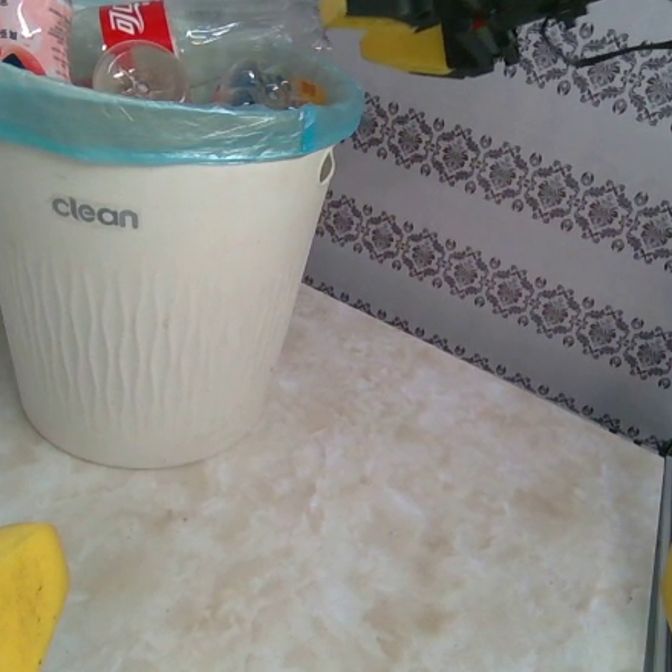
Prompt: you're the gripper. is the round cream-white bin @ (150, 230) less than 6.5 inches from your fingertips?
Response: no

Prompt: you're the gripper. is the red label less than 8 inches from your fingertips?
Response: no

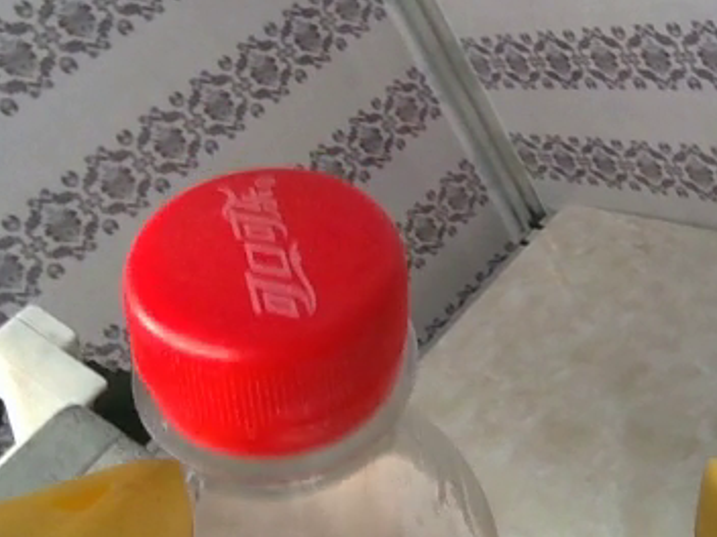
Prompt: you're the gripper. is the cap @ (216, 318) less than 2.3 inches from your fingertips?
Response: yes

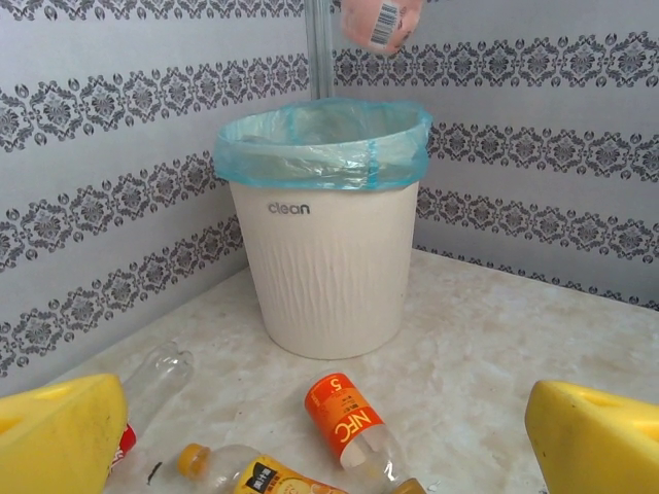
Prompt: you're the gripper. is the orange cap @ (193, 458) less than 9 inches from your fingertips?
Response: no

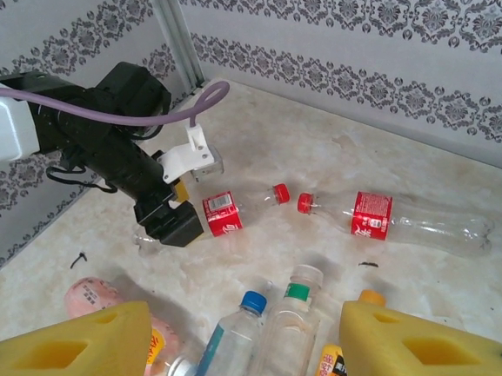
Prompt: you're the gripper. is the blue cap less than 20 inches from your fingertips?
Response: yes

